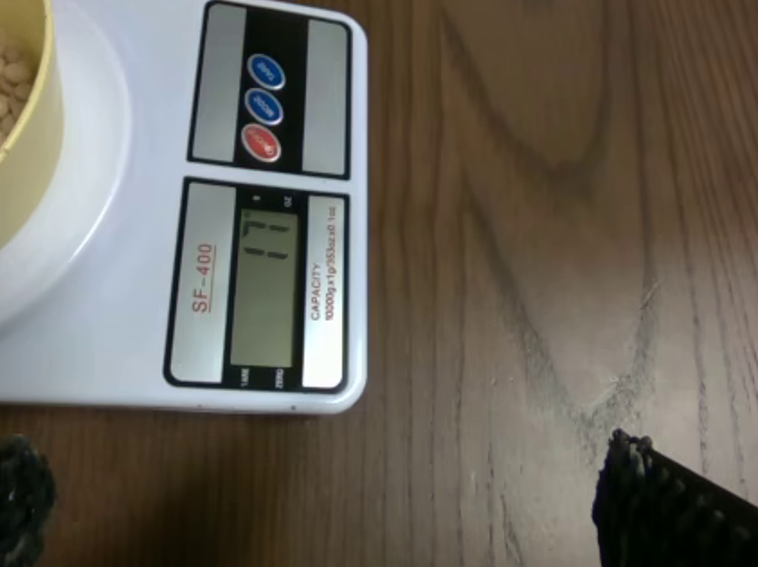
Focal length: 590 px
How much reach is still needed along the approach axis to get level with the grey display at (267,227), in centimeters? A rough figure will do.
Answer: 11
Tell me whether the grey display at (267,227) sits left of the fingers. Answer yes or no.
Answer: yes
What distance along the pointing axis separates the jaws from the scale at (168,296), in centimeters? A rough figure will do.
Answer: 9
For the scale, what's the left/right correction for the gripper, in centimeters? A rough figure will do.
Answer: 5 left
